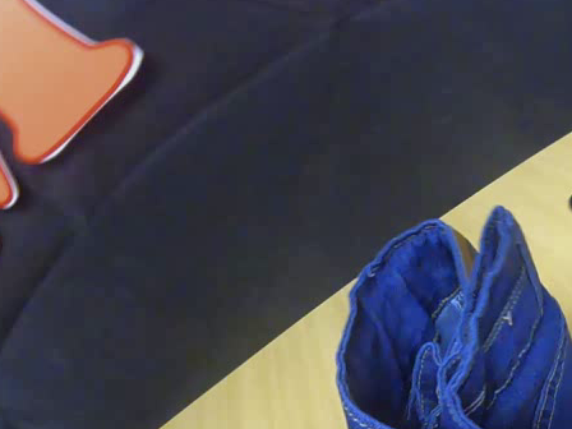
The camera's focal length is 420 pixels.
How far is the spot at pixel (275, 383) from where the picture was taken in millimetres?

457 millimetres.

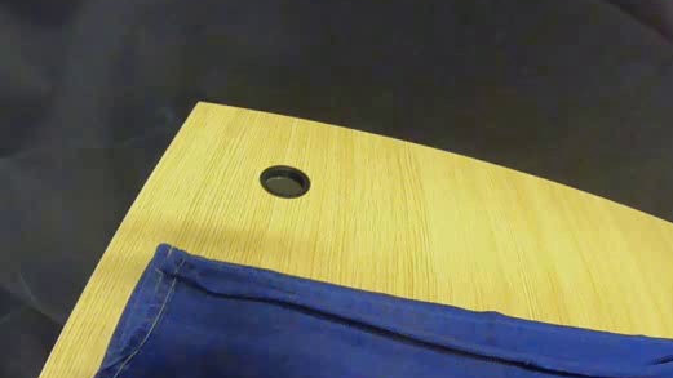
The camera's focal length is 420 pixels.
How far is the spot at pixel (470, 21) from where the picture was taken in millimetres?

372 millimetres.

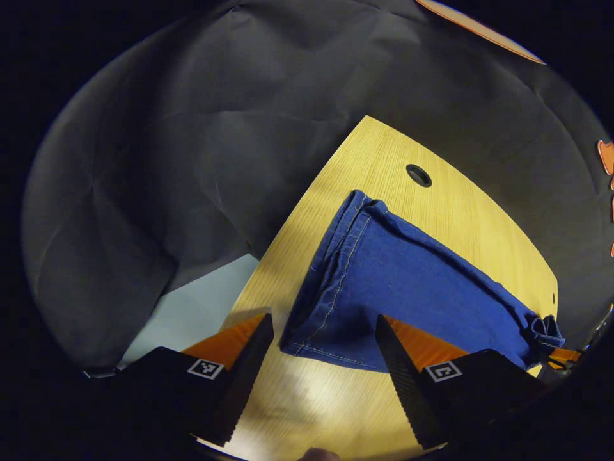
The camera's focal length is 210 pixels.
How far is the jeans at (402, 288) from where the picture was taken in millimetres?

179 millimetres.

